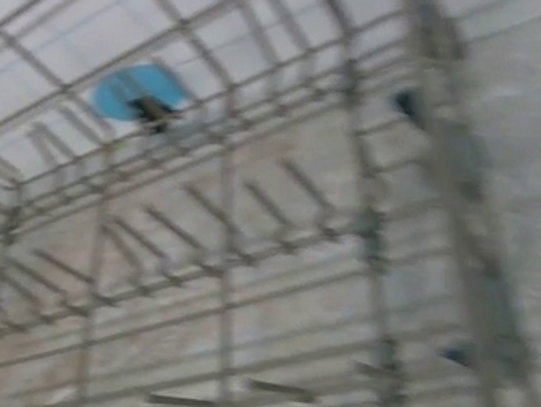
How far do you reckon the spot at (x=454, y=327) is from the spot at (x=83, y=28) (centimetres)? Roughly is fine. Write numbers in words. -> Thirty-four centimetres
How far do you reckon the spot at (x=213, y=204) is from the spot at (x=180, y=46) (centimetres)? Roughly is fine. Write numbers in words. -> Thirteen centimetres
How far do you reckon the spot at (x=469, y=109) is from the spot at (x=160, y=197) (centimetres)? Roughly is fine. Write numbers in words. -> Twenty-three centimetres
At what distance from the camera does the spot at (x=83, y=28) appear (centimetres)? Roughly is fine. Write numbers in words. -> Forty-eight centimetres
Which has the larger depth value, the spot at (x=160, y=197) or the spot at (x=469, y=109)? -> The spot at (x=160, y=197)
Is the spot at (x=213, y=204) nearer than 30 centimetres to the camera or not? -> No
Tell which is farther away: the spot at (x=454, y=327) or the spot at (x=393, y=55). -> The spot at (x=393, y=55)
